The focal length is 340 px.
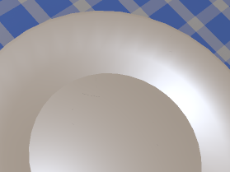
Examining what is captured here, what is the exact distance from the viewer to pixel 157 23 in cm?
32.0

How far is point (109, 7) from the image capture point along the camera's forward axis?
340 mm

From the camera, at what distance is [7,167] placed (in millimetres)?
240

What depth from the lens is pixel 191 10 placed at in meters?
0.37

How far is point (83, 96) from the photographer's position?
0.29 meters

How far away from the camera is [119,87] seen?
301mm

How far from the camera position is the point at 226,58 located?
352 mm

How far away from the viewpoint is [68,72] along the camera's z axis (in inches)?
11.44
